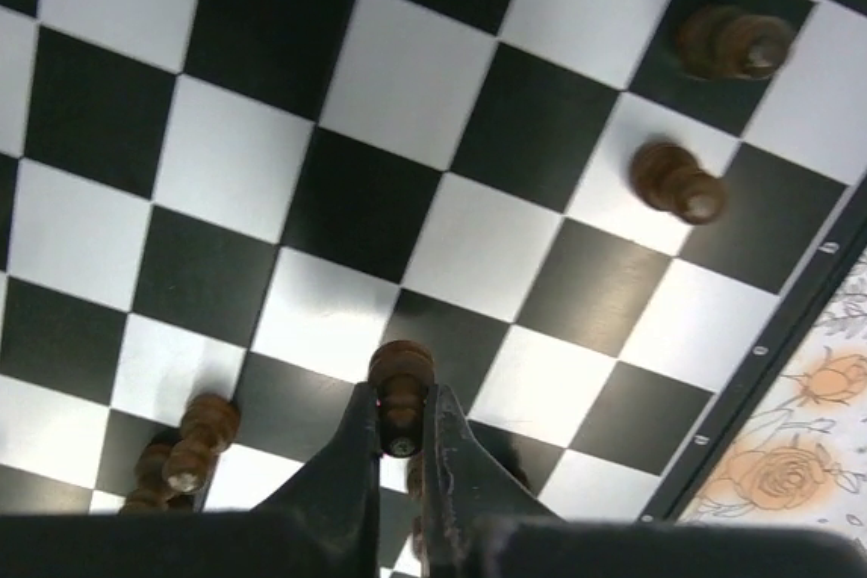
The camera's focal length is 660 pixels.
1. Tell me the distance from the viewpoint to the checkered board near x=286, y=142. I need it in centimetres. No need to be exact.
15 cm
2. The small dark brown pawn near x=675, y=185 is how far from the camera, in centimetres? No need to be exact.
14 cm
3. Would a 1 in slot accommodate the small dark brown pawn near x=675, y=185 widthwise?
yes
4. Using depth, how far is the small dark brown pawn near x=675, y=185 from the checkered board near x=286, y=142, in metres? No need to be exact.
0.09 m
